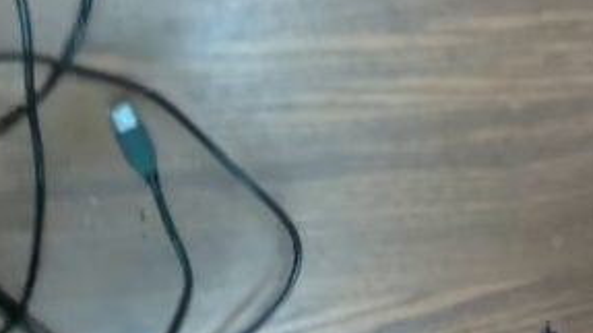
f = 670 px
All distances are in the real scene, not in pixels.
Tell me how far it is between pixel (155, 278) and pixel (42, 261).
=> Close to 6.7cm.
closer to camera: pixel (501, 183) or pixel (67, 162)?
=> Pixel (67, 162) is closer to the camera.
how far away is pixel (67, 162) from pixel (317, 164)
=> Close to 14.7cm.
Tell me the distance between pixel (501, 183) and pixel (368, 214).
=> It comes to 8.5cm.
